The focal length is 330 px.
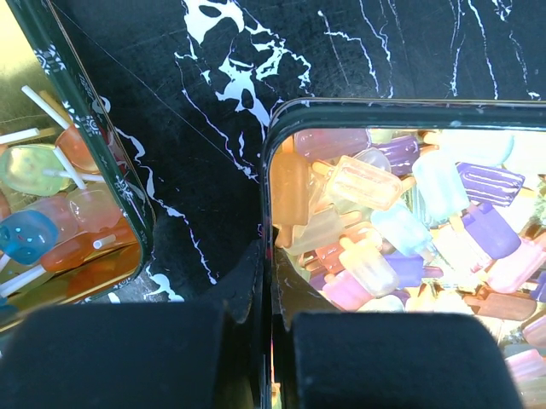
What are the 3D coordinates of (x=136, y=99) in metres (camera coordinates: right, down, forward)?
(-0.064, -0.051, 0.154)

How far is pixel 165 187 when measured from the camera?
0.547 ft

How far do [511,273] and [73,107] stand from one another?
0.623 feet

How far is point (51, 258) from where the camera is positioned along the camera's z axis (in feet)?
0.452

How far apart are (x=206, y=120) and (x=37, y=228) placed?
88 millimetres

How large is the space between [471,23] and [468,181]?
4.80 inches

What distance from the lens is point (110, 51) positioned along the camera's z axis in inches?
5.78

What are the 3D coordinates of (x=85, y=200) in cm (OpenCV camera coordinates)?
(-8.3, -0.3, 14.5)

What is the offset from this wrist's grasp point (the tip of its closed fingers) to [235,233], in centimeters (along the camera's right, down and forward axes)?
(-1.9, -0.5, 3.3)

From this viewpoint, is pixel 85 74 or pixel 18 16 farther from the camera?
pixel 85 74

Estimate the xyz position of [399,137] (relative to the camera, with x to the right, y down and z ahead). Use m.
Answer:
(0.048, -0.027, 0.126)

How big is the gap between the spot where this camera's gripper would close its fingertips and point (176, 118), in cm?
7.8

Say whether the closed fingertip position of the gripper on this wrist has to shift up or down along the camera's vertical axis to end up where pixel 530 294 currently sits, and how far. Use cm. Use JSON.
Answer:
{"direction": "down", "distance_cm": 2.2}

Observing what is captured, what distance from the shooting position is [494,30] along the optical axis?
20.0cm

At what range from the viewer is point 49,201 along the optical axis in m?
0.143

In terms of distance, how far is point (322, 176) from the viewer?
0.129 metres

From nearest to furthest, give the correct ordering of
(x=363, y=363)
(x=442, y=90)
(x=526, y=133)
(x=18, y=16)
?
(x=363, y=363), (x=18, y=16), (x=526, y=133), (x=442, y=90)

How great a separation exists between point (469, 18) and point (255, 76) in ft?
0.444

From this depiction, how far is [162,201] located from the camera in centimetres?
16.8

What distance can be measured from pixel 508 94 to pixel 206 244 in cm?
21.4

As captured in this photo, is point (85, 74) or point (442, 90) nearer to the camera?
point (85, 74)

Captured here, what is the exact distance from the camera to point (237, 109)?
6.62 inches

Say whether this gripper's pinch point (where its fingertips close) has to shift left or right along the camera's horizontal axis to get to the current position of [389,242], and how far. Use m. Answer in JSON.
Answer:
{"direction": "right", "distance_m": 0.051}

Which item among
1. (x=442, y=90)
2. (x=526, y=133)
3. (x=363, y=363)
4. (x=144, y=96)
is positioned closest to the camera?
(x=363, y=363)

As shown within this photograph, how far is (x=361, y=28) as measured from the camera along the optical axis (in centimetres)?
17.7

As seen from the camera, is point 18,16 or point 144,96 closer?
point 18,16

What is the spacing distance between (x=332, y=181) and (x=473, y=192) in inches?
2.37
